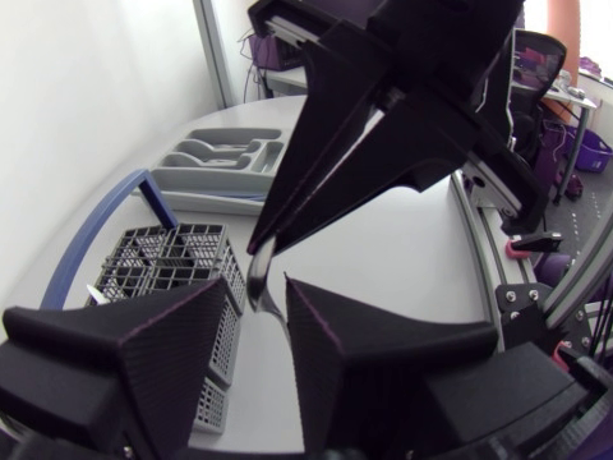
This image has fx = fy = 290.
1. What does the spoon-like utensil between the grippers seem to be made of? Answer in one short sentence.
It seems to be made of shiny metal.
2. Pixel (295,69): more than 20 inches from the lens or not? Answer yes or no.
Yes.
3. How far is pixel (277,225) from where the picture was taken in inches?
~3.9 inches.
4. Range to the spot near (215,157) in inches?
~26.0 inches.
5. Depth reading at pixel (68,33) in inches?
~17.1 inches.
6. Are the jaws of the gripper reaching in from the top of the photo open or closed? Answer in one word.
Closed
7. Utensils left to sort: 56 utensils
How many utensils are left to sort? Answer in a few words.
56 utensils
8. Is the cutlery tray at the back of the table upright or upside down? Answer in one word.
Upright
